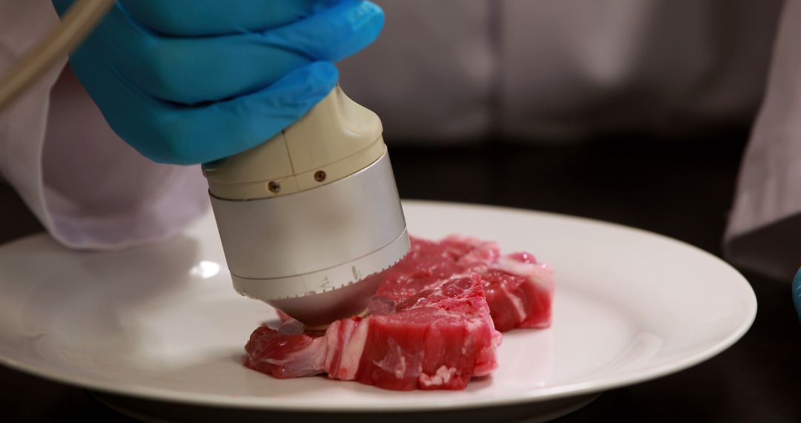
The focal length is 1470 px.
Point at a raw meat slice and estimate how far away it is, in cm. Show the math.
Pixel: (419, 320)
Endpoints: (246, 365), (551, 279)
Size in the image = sqrt((551 - 246)^2 + (365 - 279)^2) = 317 px
Physical size: about 10.5 cm
Depth = focal length * physical size / size in the image = 1470 * 10.5 / 317 = 48.7 cm
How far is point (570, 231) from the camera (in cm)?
62.4
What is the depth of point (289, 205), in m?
0.465
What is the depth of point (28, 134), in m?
0.574
